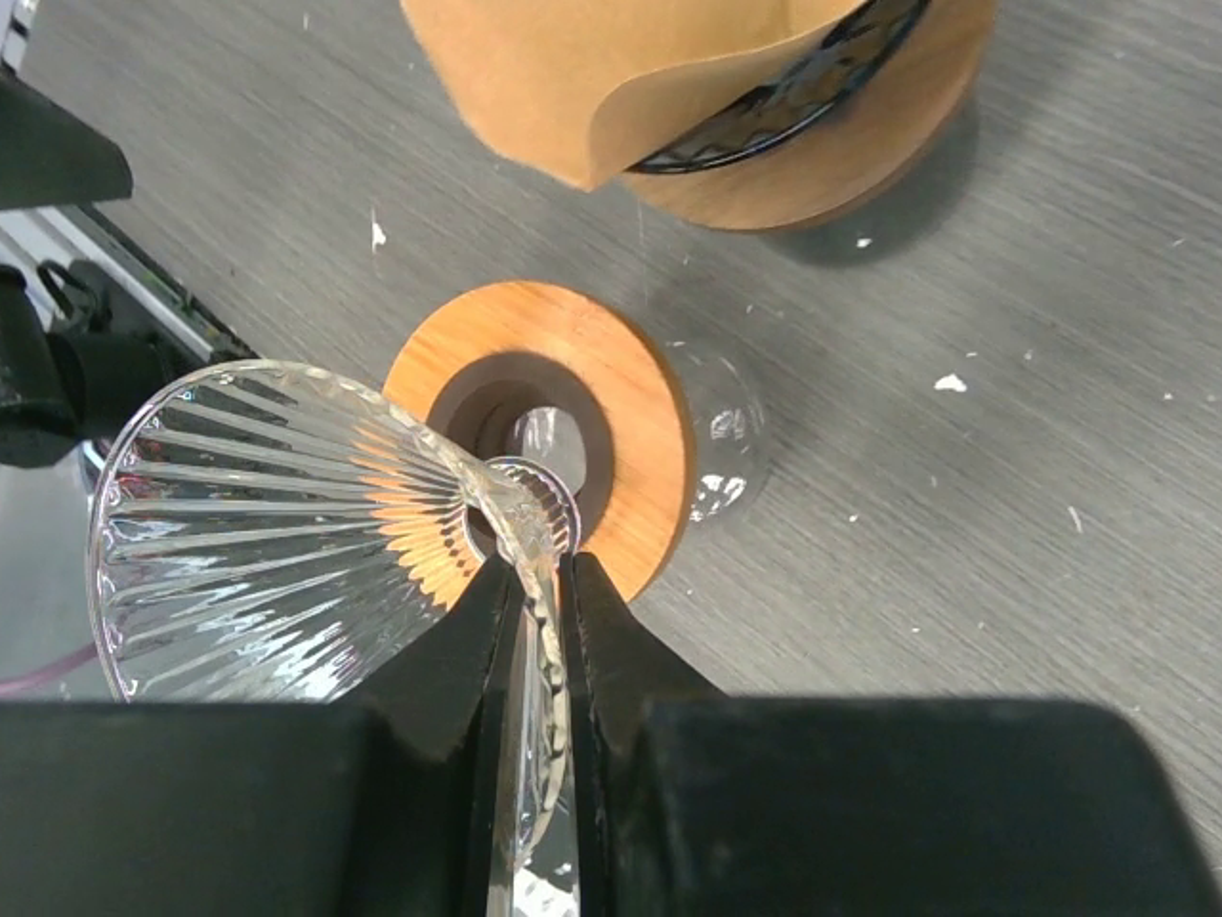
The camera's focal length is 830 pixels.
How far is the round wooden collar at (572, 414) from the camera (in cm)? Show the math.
Physical span ≈ 9.1 cm
Edge pixels: (444, 305), (686, 510)
Span in pixels = sqrt((686 - 444)^2 + (510 - 305)^2) = 317 px
Depth = focal length * physical span / span in pixels = 830 * 9.1 / 317 = 23.8 cm
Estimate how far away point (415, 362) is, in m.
0.243
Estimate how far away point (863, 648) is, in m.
0.335
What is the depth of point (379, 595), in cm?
18.3
